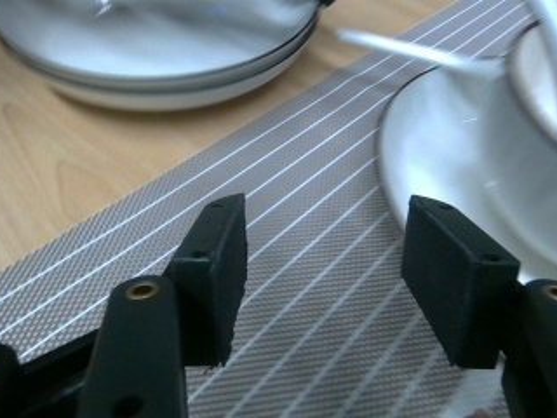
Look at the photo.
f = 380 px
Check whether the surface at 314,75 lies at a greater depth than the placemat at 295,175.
yes
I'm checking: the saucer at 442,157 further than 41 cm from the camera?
no
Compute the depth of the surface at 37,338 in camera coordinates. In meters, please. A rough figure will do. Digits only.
0.14
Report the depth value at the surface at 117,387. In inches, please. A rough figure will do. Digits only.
2
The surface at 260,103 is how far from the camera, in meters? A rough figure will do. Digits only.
0.22
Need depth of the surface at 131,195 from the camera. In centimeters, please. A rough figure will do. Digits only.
18
